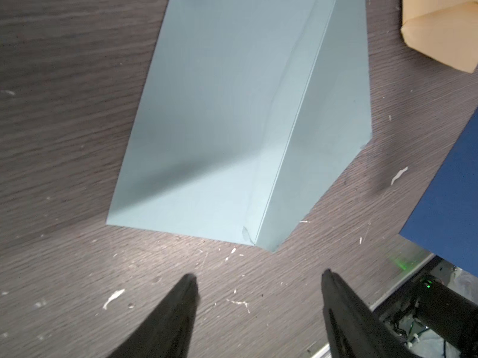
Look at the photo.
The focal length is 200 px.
Lining the jaws up with the paper seen at <450, 29> requires a translation of 0.203 m right and 0.119 m up.
Counting only the direction the gripper points, the paper seen at <450, 29> is ahead of the jaw tips by 0.188 m.
